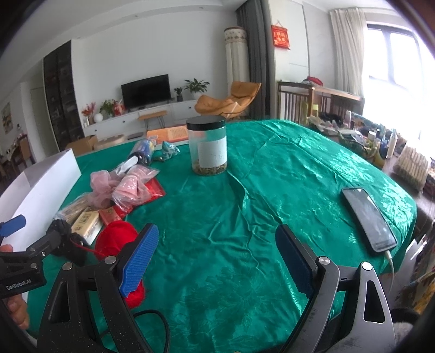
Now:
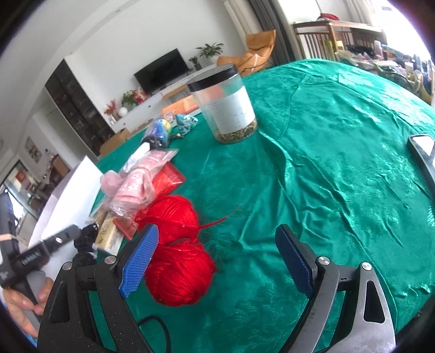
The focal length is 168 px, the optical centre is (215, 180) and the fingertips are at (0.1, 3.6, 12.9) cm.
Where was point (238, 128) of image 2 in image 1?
[213, 165]
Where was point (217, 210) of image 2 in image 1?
[192, 218]
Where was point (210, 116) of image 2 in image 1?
[195, 151]
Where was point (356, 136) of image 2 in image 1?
[299, 185]
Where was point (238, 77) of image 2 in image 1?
[224, 129]
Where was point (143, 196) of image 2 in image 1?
[139, 196]
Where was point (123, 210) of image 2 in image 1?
[121, 202]
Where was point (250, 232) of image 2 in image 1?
[216, 233]
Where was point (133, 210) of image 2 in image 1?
[128, 204]
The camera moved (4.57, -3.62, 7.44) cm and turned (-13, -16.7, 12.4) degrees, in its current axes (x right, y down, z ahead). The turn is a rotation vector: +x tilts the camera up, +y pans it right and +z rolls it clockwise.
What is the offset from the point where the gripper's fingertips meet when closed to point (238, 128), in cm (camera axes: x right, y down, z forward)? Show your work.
Match in image 1: (213, 165)
Lens distortion: small
With the camera's turn undone = (213, 165) rotated by (13, 16.7, -12.4) degrees = (256, 119)
Shift in x = 256 - 238 = 18 px
Pixels from centre = 256 - 215 = 41 px
Depth = (focal length * move right - pixels from centre * move ahead) / shift = (168 * 4.57 - 41 * 7.44) / 18 = (767.76 - 305.04) / 18 = 462.72 / 18 = 25.7 cm
Right of the camera ~ 3.6 cm
Down from the camera ~ -8.3 cm
From the fingertips = (right, down, depth) - fingertips = (3.6, -8.3, 25.7) - (0.1, 3.6, 12.9) = (3.5, -11.9, 12.8) cm
Between the fingers? no
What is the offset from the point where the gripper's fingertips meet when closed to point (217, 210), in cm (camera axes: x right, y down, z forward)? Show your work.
Match in image 1: (192, 218)
Lens distortion: small
With the camera's turn undone = (192, 218) rotated by (13, 16.7, -12.4) degrees = (246, 178)
Shift in y = 178 - 210 = -32 px
Pixels from centre = 178 - 180 = -2 px
Depth = (focal length * move down - pixels from centre * move ahead) / shift = (168 * (-3.62) - (-2) * 7.44) / (-32) = (-608.16 - (-14.88)) / (-32) = -593.28 / (-32) = 18.5 cm
Right of the camera = (x - centre x) * depth / focal length = (217 - 215) * 18.5 / 168 = 0.2 cm
Down from the camera = (y - centre y) * depth / focal length = (210 - 180) * 18.5 / 168 = 3.3 cm
From the fingertips = (right, down, depth) - fingertips = (0.2, 3.3, 18.5) - (0.1, 3.6, 12.9) = (0.1, -0.3, 5.6) cm
Between the fingers? no
